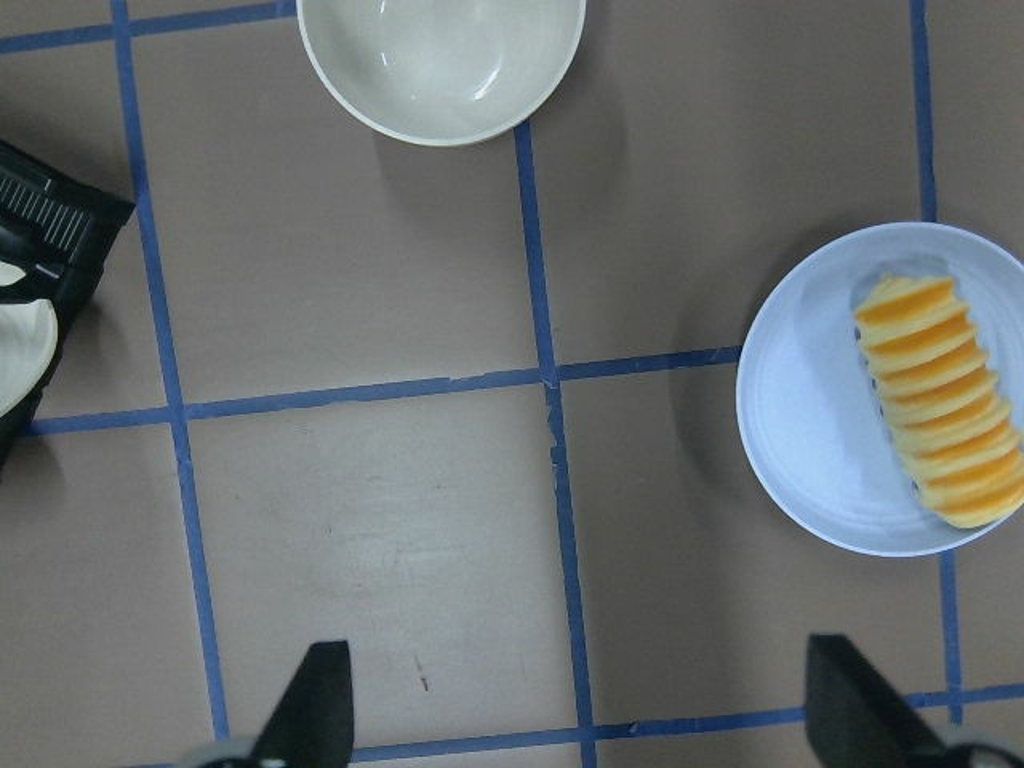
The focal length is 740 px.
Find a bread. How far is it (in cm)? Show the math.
Pixel: (941, 402)
Edges: (889, 276), (993, 518)
Span in the image = √((993 - 889)² + (518 - 276)²) = 263 px
True span ≈ 15.6 cm
Depth = focal length × true span / span in the image = 740 × 15.6 / 263 = 43.9 cm
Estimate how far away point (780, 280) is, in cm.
46.1
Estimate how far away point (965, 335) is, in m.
0.421
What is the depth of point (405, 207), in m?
0.459
